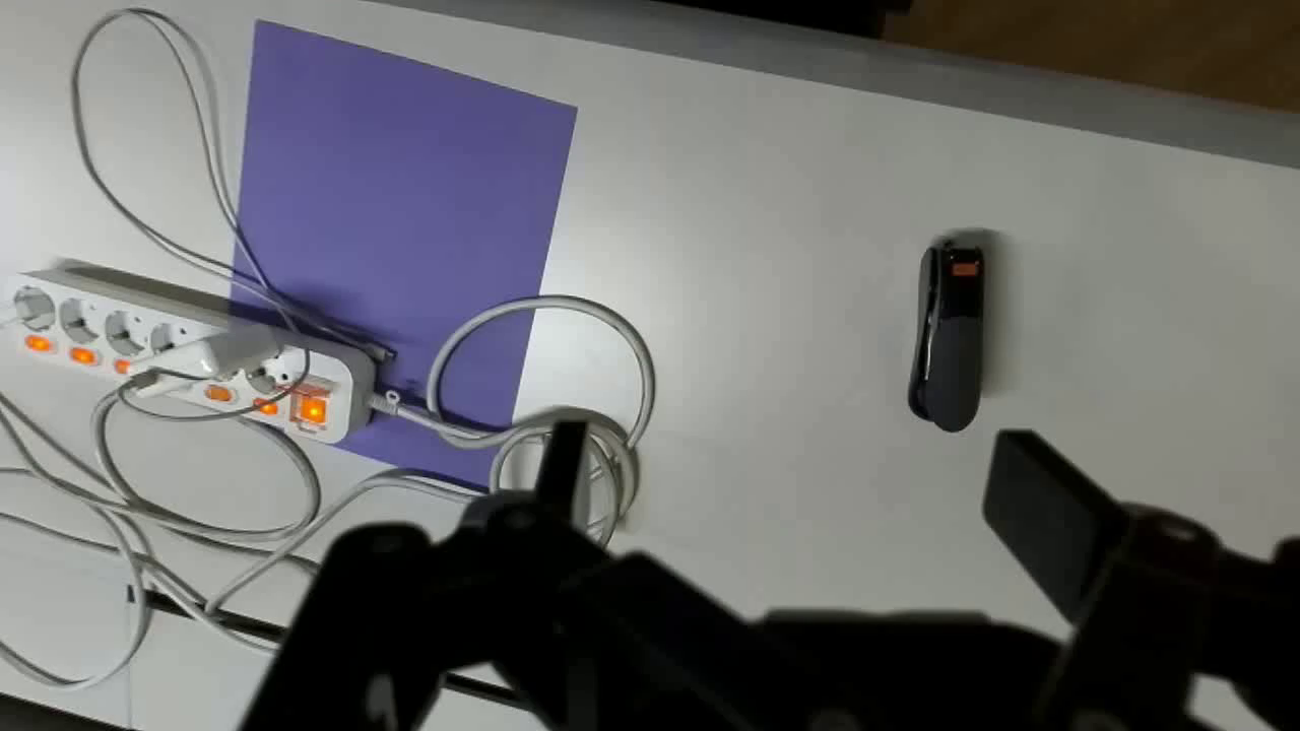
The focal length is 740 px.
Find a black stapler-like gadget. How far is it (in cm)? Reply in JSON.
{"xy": [956, 340], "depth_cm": 50.3}
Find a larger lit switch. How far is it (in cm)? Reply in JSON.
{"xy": [314, 409], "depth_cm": 60.4}
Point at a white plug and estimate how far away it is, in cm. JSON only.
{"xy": [219, 353], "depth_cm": 52.5}
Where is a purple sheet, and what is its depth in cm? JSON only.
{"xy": [395, 203], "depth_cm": 58.9}
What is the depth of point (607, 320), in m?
0.587
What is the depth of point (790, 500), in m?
0.607
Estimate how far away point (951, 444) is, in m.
0.576
